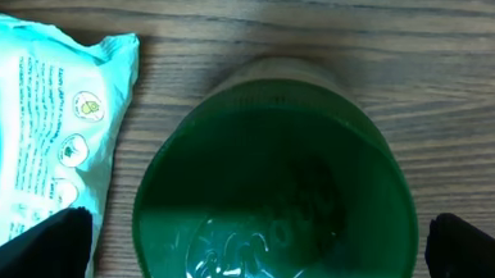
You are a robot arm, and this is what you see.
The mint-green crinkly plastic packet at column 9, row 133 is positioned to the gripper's left.
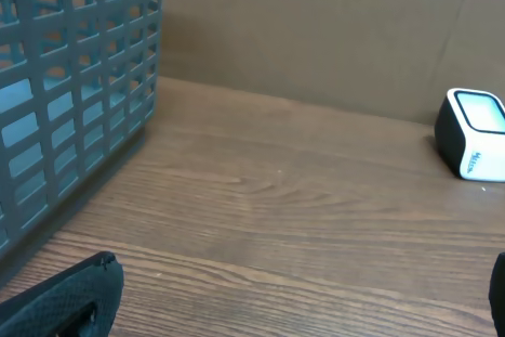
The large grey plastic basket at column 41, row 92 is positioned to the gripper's left.
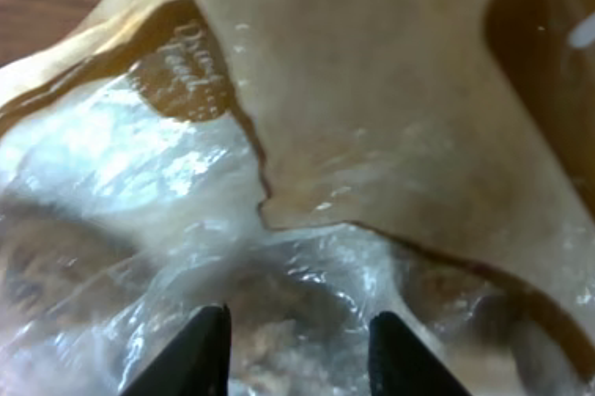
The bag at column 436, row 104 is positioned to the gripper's right.
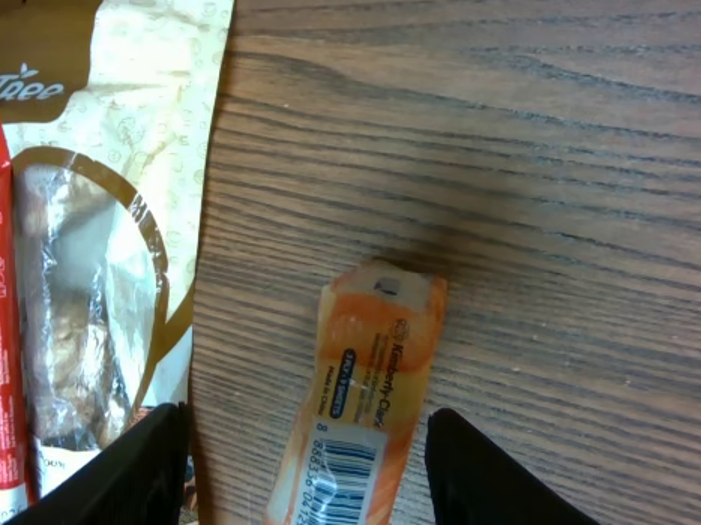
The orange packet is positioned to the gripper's right.
